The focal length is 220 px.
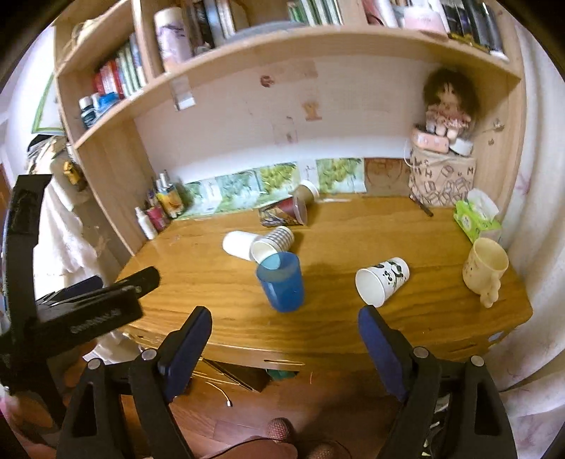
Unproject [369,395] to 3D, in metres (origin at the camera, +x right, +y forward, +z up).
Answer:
(0.394, 0.795, -0.686)

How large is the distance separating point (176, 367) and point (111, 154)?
0.786m

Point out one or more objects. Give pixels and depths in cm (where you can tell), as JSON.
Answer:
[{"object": "cream mug", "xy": [485, 270]}, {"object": "plain white cup", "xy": [238, 243], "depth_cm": 49.2}, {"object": "striped cup", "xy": [273, 243], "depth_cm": 45.1}, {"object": "red patterned cup", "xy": [282, 213], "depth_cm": 54.1}, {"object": "green tissue pack", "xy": [476, 219]}, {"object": "blue plastic cup", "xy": [280, 282], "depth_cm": 33.1}]

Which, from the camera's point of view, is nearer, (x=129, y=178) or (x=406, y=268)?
(x=406, y=268)

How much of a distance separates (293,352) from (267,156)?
58.6 centimetres

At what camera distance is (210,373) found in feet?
2.119

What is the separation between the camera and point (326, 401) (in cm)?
82.2

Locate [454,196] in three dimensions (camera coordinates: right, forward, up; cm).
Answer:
(50.0, 48.8, 15.6)

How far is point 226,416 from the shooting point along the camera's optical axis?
828 millimetres

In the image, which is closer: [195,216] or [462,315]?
[462,315]

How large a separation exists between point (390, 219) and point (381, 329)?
518 millimetres

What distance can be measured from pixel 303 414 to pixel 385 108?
1.236 m

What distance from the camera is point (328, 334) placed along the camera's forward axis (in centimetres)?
34.2

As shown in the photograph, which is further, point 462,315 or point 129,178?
point 129,178

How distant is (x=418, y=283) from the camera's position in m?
0.371

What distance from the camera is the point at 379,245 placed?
0.470 m

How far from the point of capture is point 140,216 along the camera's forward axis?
2.115 ft

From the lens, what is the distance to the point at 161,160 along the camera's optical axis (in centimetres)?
70.3
